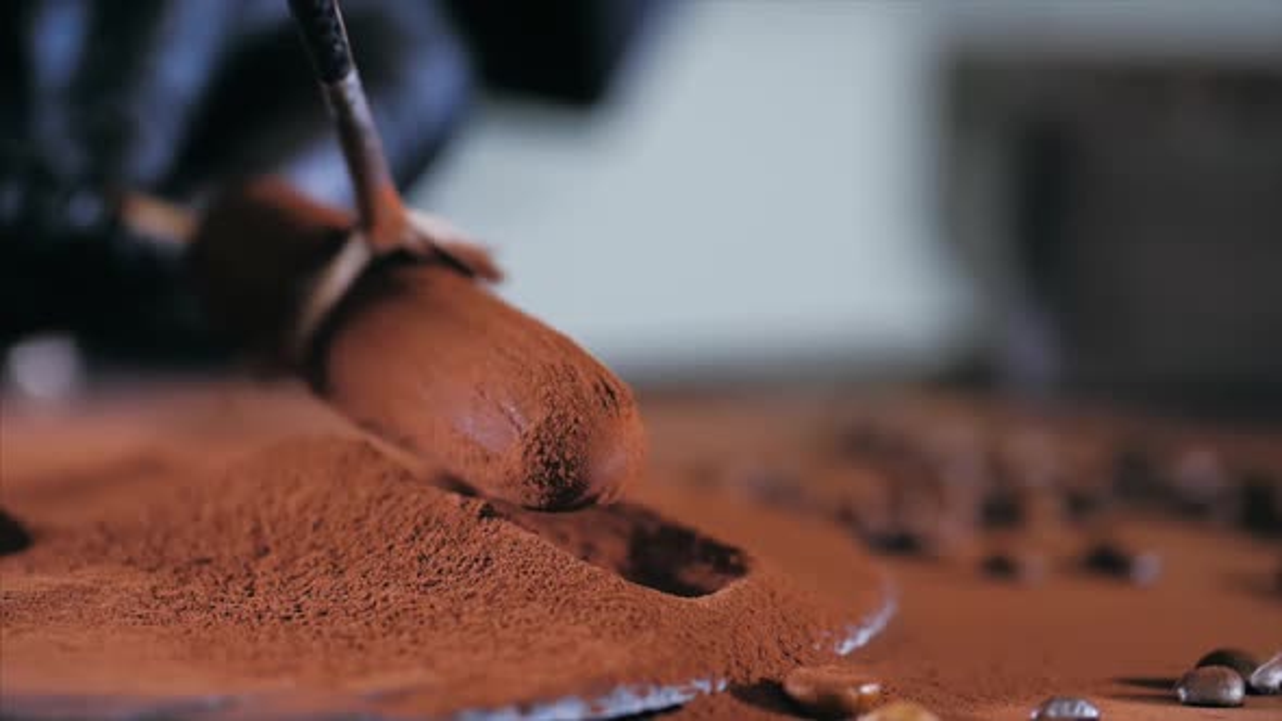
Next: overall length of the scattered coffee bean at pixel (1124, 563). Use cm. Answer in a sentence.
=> The object referred to as the scattered coffee bean at pixel (1124, 563) is roughly 1.1 cm long.
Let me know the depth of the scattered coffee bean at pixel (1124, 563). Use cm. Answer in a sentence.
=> The camera's distance to the scattered coffee bean at pixel (1124, 563) comes out to 29.2 cm.
